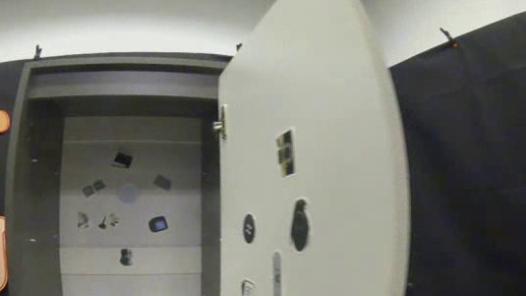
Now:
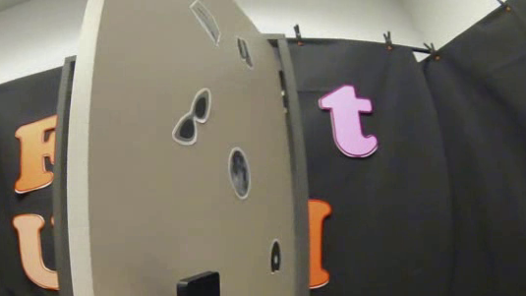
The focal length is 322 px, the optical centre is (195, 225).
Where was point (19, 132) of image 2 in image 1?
out of view
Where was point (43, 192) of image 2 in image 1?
out of view
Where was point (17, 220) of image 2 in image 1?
out of view
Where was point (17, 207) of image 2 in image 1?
out of view
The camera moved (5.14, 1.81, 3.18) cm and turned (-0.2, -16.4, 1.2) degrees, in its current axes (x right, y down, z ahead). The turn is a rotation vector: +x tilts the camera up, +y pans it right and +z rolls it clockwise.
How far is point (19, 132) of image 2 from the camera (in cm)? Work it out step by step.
Match in image 1: out of view, so can't triangulate
Depth by eye ≈ 105.5 cm
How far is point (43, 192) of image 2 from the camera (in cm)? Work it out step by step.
Match in image 1: out of view, so can't triangulate
Depth by eye ≈ 101.3 cm
